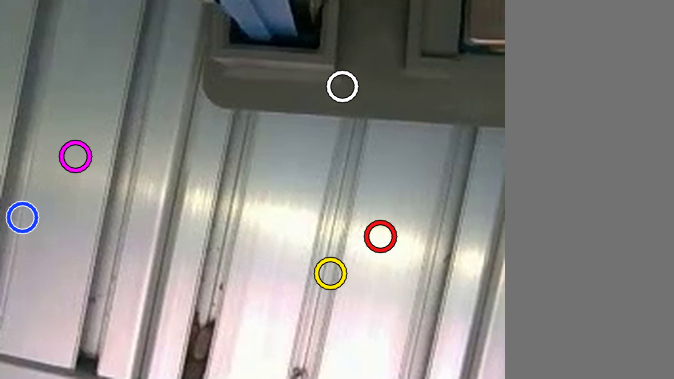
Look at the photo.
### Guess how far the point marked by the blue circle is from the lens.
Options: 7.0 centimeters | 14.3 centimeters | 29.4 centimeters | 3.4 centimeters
29.4 centimeters

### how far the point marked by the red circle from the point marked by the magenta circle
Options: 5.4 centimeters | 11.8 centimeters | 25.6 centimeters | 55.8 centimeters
11.8 centimeters

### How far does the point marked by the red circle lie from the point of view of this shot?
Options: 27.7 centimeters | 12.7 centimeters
27.7 centimeters

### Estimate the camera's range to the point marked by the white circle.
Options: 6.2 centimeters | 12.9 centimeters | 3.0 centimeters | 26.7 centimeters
26.7 centimeters

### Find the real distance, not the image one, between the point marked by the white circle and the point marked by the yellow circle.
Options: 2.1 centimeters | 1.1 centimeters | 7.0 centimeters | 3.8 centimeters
7.0 centimeters

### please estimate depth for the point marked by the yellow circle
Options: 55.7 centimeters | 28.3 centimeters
28.3 centimeters

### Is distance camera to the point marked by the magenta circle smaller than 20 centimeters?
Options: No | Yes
No

